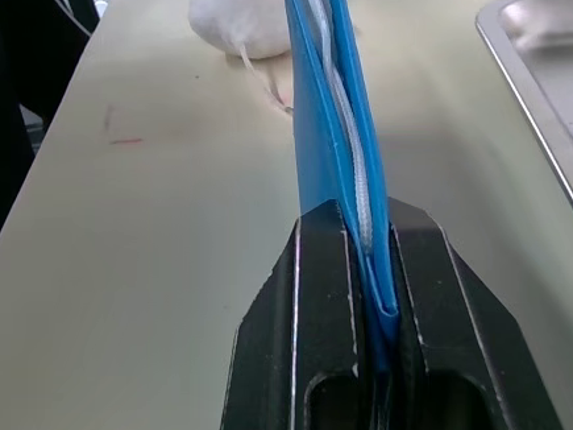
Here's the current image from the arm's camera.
Q1. So how far away from us is the surface at (352, 148) in this picture? Use inches. A rough figure will do. Format: JSON
A1. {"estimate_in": 4}

Q2. If I drew a straight line from the surface at (545, 11) to the surface at (264, 104), how long would it be? Use inches. A rough figure will do. Format: JSON
A2. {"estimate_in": 7}

Q3. Less than 4 inches from the camera: is that where the surface at (381, 417) is? Format: JSON
A3. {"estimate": true}

Q4. How far away from the viewer does the surface at (545, 11) sit? Use inches. A rough figure will do. Format: JSON
A4. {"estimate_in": 11}

Q5. What is the distance between the camera and the surface at (228, 27)? Use inches. A rough figure will do. Format: JSON
A5. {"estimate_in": 12}

Q6. How far is the surface at (502, 125) away from the surface at (228, 27)? Use inches. A rough figure will do. Format: JSON
A6. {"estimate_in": 7}

Q7. Quick one: depth of the surface at (264, 104)? Use inches. A rough figure will do. Format: JSON
A7. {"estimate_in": 10}

